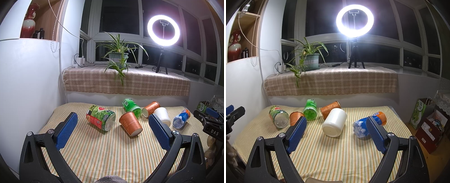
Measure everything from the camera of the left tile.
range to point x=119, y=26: 102.2 cm
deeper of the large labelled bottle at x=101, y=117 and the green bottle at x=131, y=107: The green bottle
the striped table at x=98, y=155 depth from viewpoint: 21.0 cm
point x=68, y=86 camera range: 52.0 cm
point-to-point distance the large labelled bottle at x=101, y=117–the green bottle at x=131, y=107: 15.8 cm
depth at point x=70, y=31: 50.2 cm
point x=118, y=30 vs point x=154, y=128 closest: Point x=154, y=128
